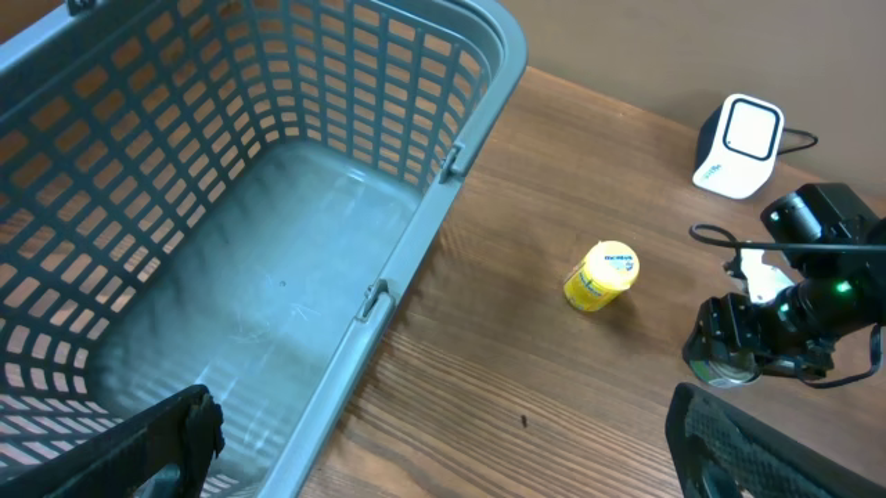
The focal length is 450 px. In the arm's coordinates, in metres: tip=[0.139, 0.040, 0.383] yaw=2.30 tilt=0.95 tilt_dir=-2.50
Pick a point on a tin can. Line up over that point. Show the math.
Tin can: pixel (601, 278)
Where the gripper would land: (390, 468)
Error right in the image ≈ 0.211 m
Error up in the image ≈ 0.183 m
Image right, in the arm's axes = (cos(yaw), sin(yaw)) = (cos(2.30), sin(2.30)) = (-0.666, 0.746)
Image up, in the arm's axes = (-sin(yaw), cos(yaw)) = (-0.746, -0.666)
Move = error right × image right + error up × image up = 0.211 × (-0.666, 0.746) + 0.183 × (-0.746, -0.666) = (-0.277, 0.036) m
Goal = tip + move = (0.139, 0.040) + (-0.277, 0.036) = (-0.138, 0.076) m
Length of the move = √((-0.277)² + 0.036²) = 0.279 m
Lined up already (within 0.02 m)? 0.279 ≥ 0.02, so no
